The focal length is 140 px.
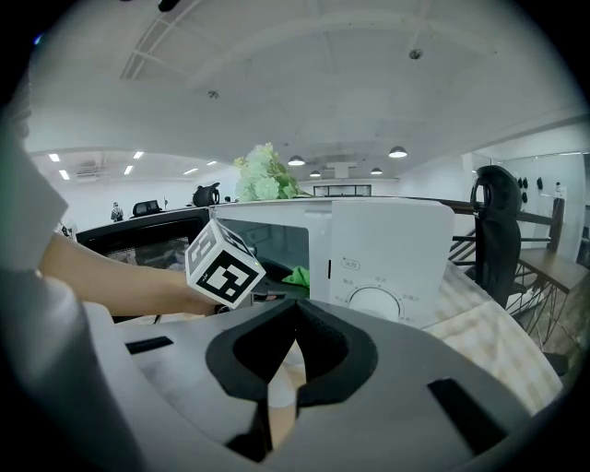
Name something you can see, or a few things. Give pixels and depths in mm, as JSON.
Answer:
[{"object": "control panel", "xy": [378, 268], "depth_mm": 86}]

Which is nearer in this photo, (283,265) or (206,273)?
(206,273)

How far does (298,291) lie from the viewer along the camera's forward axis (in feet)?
0.727

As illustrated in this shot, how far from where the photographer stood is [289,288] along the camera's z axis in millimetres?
217

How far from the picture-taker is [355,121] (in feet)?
10.482

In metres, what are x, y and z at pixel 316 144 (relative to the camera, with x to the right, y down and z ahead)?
(0.737, -3.056, 4.414)

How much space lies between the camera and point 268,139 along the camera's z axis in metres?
3.876

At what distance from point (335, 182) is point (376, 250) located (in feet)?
24.389

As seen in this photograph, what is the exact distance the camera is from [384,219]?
0.079m

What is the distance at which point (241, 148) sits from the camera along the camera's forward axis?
3.838 m

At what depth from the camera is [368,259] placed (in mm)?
89

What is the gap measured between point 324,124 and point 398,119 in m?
2.141

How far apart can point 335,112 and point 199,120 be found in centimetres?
330.4

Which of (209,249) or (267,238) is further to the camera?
(267,238)

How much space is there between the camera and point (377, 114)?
9.135 feet

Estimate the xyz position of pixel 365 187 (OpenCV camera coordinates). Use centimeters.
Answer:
(351.1, -218.5, 641.1)

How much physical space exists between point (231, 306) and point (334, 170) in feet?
22.385

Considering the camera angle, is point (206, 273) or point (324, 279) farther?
point (324, 279)
